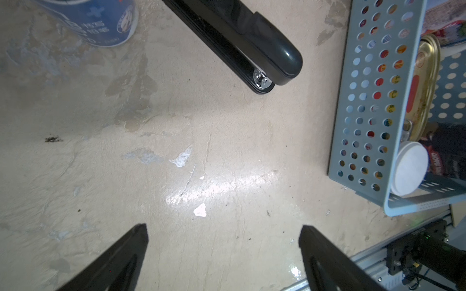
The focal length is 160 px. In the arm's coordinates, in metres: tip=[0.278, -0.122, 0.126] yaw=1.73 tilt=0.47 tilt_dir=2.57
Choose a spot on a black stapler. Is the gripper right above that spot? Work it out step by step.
Black stapler: at (245, 39)
Where the gripper would land: (196, 173)
Error right in the picture ≈ 0.038 m
Error up in the picture ≈ 0.128 m
Picture right, in the arm's axes = (cos(yaw), sin(yaw)) = (cos(1.73), sin(1.73)) = (-0.159, 0.987)
Picture up, in the arm's axes = (-sin(yaw), cos(yaw)) = (-0.987, -0.159)
Move = error right · picture right + error up · picture up = 0.038 · (-0.159, 0.987) + 0.128 · (-0.987, -0.159) = (-0.132, 0.017) m
Target = tip + move = (0.278, -0.122) + (-0.132, 0.017) = (0.146, -0.105) m
Distance to move = √((-0.132)² + 0.017²) = 0.133 m
Lined up (within 0.02 m)? 0.133 ≥ 0.02, so no
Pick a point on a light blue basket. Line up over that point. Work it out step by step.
Light blue basket: at (369, 113)
Where the gripper would land: (196, 173)
Error right in the picture ≈ 0.211 m
Error up in the picture ≈ 0.068 m
Picture right, in the arm's axes = (cos(yaw), sin(yaw)) = (cos(1.73), sin(1.73)) = (-0.159, 0.987)
Picture up, in the arm's axes = (-sin(yaw), cos(yaw)) = (-0.987, -0.159)
Move = error right · picture right + error up · picture up = 0.211 · (-0.159, 0.987) + 0.068 · (-0.987, -0.159) = (-0.101, 0.197) m
Target = tip + move = (0.278, -0.122) + (-0.101, 0.197) = (0.177, 0.075) m
Distance to move = √((-0.101)² + 0.197²) = 0.221 m
Lined up before the move (within 0.02 m)? 0.221 ≥ 0.02, so no
